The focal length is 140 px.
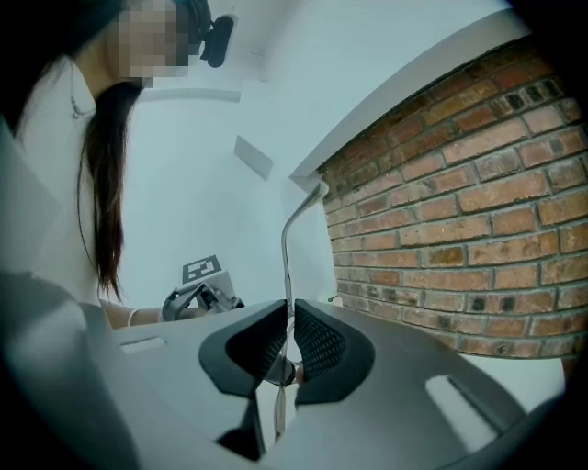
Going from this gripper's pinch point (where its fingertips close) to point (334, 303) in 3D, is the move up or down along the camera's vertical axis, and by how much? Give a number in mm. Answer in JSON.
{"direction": "down", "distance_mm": 170}

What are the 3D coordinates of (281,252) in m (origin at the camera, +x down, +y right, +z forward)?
(0.091, -0.061, 0.606)

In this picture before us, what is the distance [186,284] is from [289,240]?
0.466 metres

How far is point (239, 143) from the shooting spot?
22.38 inches

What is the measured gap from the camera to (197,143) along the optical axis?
544mm

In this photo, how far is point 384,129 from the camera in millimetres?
342

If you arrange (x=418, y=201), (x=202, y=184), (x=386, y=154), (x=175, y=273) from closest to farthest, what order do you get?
(x=418, y=201), (x=386, y=154), (x=175, y=273), (x=202, y=184)

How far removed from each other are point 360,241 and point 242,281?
49.6cm

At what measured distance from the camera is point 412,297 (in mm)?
309

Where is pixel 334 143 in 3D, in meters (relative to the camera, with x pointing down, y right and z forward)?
(-0.307, 0.136, 0.422)

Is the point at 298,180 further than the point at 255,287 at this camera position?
Yes

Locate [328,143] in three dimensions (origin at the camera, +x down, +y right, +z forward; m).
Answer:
(-0.302, 0.112, 0.417)

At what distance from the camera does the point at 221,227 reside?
0.546 m

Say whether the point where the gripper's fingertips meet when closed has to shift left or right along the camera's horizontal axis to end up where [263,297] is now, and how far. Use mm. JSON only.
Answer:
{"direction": "left", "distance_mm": 131}

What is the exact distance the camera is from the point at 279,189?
602mm

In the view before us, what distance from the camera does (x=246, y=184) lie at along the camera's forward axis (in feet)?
1.987

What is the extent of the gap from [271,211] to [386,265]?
503 millimetres

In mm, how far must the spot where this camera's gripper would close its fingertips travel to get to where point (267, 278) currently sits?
502

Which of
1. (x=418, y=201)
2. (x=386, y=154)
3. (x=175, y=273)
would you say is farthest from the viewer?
(x=175, y=273)

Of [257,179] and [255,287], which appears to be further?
[257,179]

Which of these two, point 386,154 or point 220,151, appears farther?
point 220,151

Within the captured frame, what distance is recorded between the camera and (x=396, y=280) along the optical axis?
1.175 ft

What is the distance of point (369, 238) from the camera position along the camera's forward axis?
446 mm

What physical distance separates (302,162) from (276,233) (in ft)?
1.053

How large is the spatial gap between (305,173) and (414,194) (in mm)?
443

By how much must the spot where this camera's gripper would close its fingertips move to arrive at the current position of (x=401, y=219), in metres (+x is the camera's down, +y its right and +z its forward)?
(-0.089, 0.315, 0.236)

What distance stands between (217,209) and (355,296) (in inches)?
26.98
